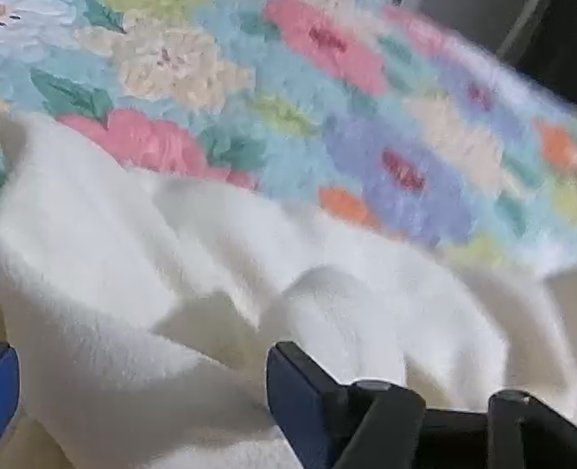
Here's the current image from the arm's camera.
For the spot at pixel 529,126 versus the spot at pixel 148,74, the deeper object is the spot at pixel 529,126.
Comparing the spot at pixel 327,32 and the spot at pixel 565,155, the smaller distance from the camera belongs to the spot at pixel 327,32.
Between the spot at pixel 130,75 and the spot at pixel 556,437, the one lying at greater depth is the spot at pixel 130,75.
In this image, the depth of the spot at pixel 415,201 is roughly 538 millimeters.
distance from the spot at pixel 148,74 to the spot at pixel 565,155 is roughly 619 millimeters
